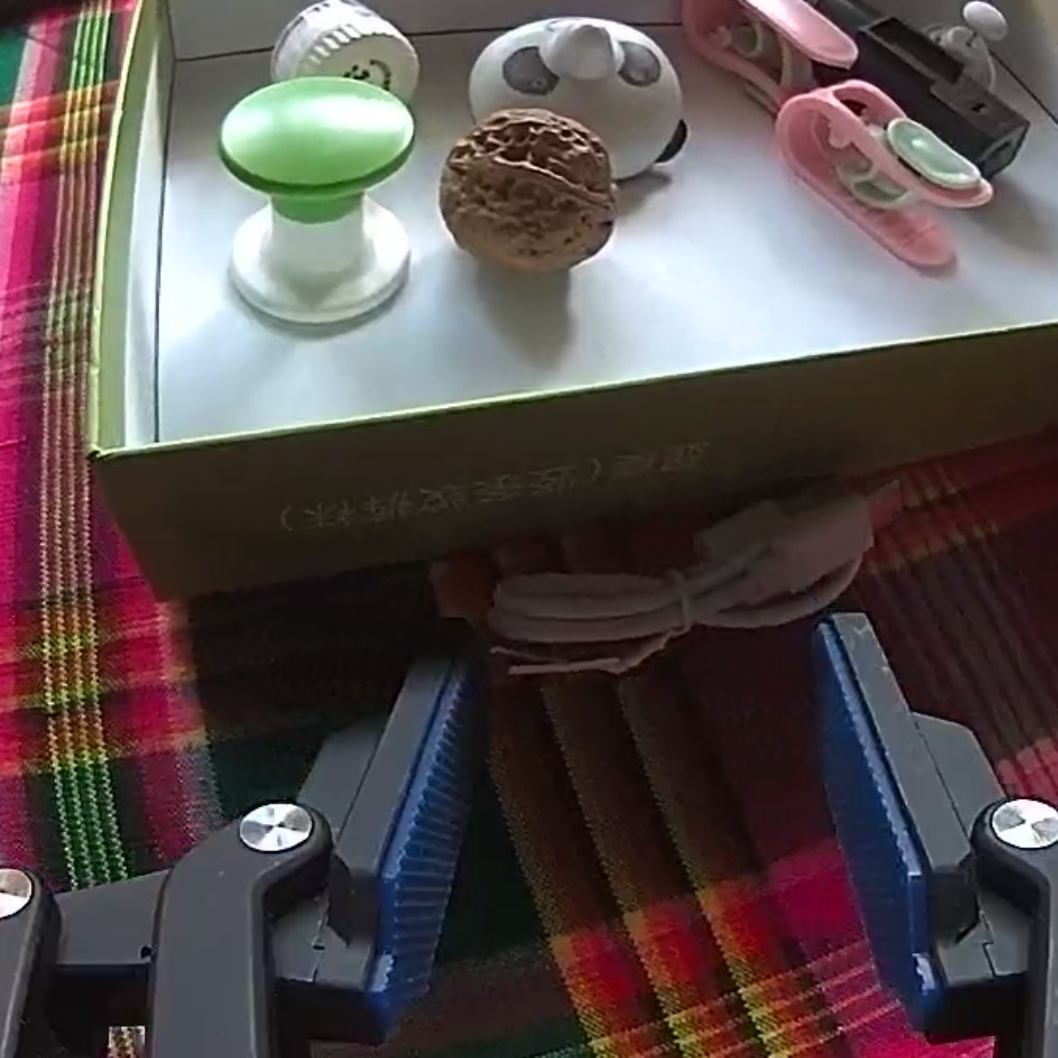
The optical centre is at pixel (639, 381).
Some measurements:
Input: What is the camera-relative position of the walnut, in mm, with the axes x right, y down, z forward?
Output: (-20, -35, 159)
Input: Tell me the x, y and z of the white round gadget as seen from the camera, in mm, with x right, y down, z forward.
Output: (-13, -64, 189)
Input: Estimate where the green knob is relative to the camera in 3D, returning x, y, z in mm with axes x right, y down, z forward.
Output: (-52, -39, 142)
